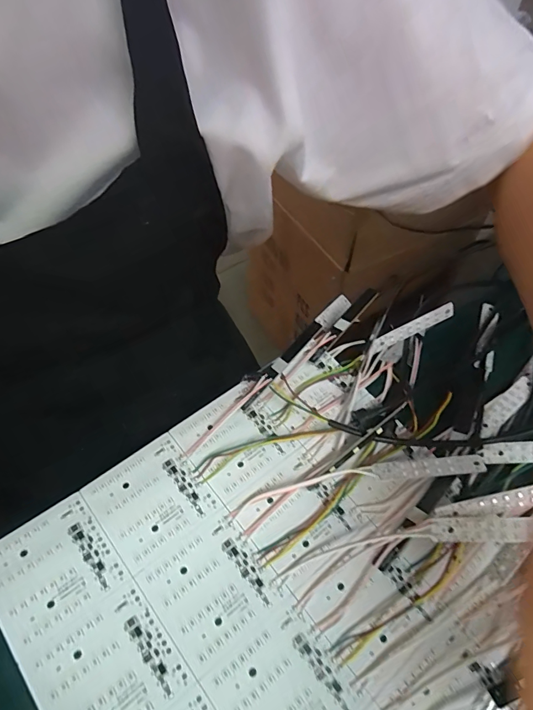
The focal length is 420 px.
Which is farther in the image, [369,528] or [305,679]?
[369,528]

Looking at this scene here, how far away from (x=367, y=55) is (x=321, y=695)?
290mm

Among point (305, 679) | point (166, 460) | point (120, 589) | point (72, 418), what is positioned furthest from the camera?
point (72, 418)

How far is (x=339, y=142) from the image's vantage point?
0.230 m

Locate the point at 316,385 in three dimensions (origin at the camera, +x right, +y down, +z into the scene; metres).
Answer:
(0.033, 0.021, 0.267)

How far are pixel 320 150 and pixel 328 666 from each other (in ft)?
0.848

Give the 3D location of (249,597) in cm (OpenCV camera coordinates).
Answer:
(-0.9, 12.2, 19.6)

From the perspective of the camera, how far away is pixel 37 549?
0.206 metres

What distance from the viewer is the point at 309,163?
9.20 inches

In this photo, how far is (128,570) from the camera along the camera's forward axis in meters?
0.203

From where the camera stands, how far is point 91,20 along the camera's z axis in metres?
0.176

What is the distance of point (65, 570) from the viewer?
201 millimetres

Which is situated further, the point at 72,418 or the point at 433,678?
the point at 72,418

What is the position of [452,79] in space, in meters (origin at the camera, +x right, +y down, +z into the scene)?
(0.087, -0.127, 0.207)

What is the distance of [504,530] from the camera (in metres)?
0.196

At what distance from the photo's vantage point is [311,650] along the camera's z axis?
18.3 cm

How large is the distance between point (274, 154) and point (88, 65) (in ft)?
0.270

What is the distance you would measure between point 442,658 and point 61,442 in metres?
0.279

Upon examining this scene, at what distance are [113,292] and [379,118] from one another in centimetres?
17.0

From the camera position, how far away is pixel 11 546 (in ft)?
0.676

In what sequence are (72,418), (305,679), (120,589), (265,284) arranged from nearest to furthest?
(305,679)
(120,589)
(72,418)
(265,284)

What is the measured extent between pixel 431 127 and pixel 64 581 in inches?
11.58

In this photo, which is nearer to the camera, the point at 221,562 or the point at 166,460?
the point at 221,562
